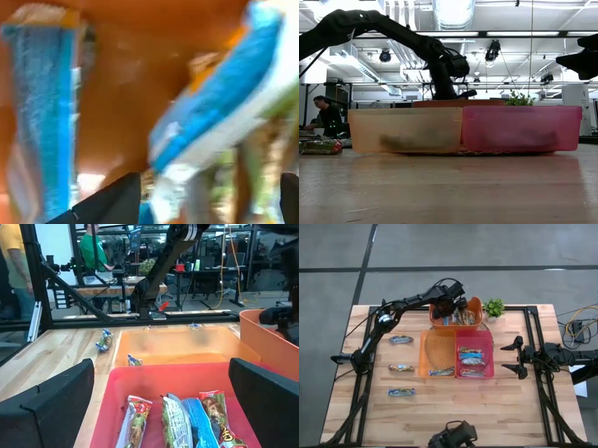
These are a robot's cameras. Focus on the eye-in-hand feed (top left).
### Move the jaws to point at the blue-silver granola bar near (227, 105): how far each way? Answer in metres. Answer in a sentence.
0.004 metres to the right and 0.032 metres up should do it.

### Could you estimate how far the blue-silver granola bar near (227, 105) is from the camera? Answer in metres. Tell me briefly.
About 0.095 metres from the camera.

